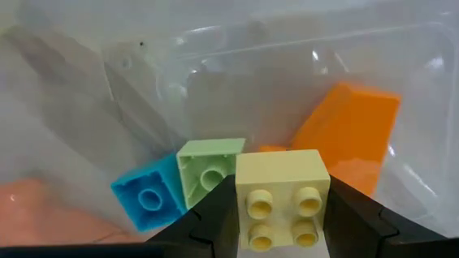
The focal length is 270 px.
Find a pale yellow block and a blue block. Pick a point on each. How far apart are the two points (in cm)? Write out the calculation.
Pale yellow block: pixel (282, 182), depth ~ 9.0 cm
Blue block: pixel (147, 190), depth ~ 13.8 cm
Offset across the image ~ 6.7 cm
Depth offset = 13.8 - 9.0 = 4.8 cm
Straight-line distance = sqrt(offset across the image**2 + depth offset**2) = sqrt(6.7**2 + 4.8**2) = 8.2 cm
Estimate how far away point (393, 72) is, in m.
0.14
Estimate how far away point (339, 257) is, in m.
0.08
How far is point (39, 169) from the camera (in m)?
0.17
